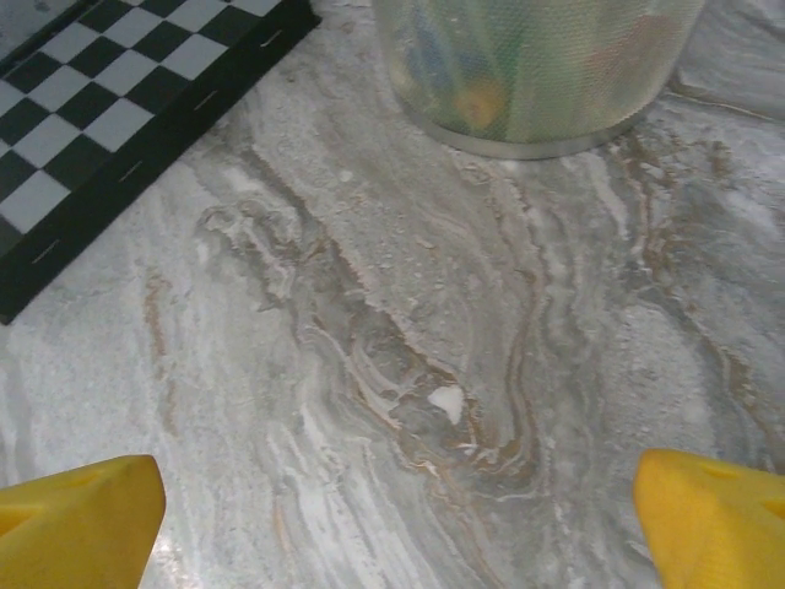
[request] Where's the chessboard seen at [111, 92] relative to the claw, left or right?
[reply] left
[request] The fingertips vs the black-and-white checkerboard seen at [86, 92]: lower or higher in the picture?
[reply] lower
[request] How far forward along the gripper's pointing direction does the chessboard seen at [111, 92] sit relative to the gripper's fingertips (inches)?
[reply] 12.9 in
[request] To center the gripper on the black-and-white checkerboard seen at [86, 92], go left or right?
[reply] left
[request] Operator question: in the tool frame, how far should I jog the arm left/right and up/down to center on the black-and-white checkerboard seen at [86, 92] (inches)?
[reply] 9.4 in left; 2.2 in up
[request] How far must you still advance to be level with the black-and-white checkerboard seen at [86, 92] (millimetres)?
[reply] 332 mm
